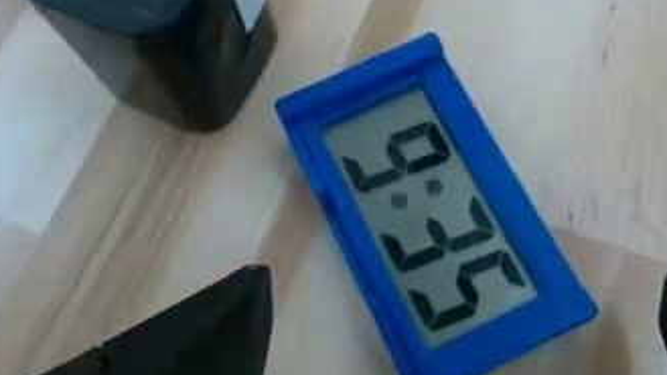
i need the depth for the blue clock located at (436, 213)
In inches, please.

about 4.7 in

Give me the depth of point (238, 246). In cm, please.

about 13.5 cm

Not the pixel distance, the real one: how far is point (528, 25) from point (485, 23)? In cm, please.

about 1.0 cm

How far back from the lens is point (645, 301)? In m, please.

about 0.121 m

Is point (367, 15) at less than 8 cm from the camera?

no

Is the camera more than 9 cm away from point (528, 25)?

yes

